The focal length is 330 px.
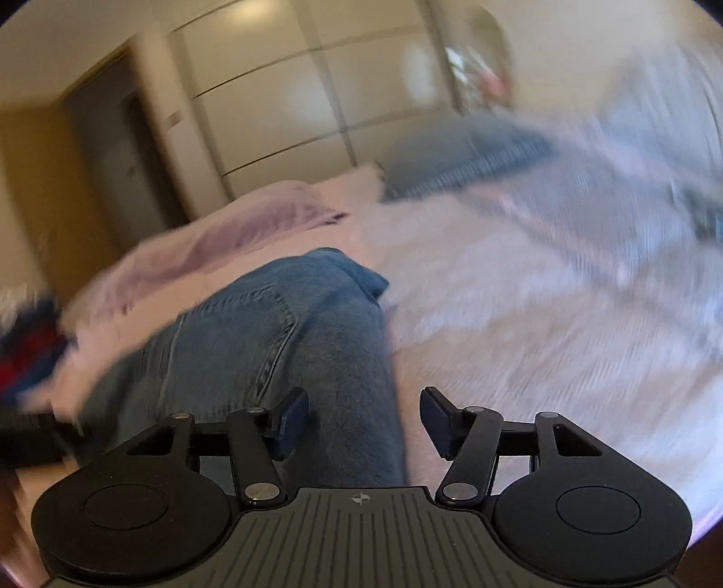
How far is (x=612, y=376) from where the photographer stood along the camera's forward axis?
0.177 meters

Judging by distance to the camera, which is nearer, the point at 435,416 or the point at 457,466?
the point at 457,466

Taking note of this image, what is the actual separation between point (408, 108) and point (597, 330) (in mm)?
2316

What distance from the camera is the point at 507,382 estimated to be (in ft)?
0.694

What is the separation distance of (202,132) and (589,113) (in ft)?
7.517

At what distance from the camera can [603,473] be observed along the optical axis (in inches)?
2.08

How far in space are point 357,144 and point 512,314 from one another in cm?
217.7

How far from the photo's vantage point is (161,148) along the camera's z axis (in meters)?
1.953

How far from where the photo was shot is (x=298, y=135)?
204.1cm

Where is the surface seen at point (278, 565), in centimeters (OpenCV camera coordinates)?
(-1.2, 3.7, 3.9)

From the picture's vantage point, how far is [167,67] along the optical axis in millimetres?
1653

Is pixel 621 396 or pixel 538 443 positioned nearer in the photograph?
pixel 538 443

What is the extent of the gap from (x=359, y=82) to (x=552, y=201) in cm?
200.3

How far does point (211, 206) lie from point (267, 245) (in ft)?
5.768

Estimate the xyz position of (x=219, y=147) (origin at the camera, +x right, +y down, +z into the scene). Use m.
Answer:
(-0.983, -1.172, 2.005)

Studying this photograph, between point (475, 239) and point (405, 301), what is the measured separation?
177 millimetres

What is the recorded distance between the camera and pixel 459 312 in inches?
11.92

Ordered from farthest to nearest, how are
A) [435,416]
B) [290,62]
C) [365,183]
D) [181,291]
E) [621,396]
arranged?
[290,62]
[365,183]
[181,291]
[621,396]
[435,416]

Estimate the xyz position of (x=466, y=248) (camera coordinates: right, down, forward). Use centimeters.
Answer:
(13.9, -8.7, 41.9)

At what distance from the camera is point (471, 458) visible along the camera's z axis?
7.0 centimetres

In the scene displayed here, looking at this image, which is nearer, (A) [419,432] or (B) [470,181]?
(A) [419,432]

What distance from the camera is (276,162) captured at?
210.5cm

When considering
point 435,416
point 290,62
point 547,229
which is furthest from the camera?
point 290,62
